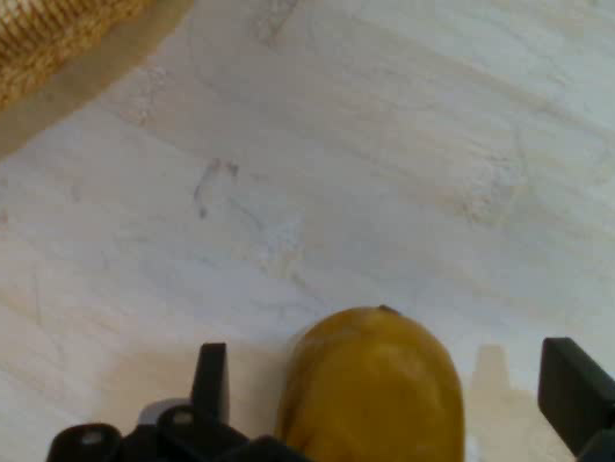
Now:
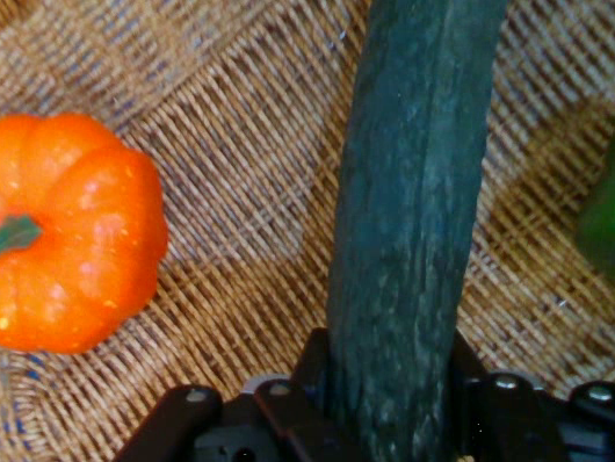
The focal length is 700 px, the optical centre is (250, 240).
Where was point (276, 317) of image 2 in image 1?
out of view
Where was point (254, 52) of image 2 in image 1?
out of view
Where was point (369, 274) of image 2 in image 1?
out of view
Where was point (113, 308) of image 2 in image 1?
out of view
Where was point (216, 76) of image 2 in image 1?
out of view
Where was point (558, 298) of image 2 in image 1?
out of view
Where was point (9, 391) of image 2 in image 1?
out of view
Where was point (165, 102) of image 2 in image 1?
out of view
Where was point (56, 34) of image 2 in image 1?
out of view
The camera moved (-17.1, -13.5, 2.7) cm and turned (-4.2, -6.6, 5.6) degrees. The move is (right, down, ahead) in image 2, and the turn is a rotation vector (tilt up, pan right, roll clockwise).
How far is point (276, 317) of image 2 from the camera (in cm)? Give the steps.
Match in image 1: out of view, so can't triangulate
Depth: about 25.4 cm
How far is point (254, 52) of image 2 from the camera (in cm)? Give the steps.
Match in image 1: out of view, so can't triangulate
Depth: about 26.4 cm
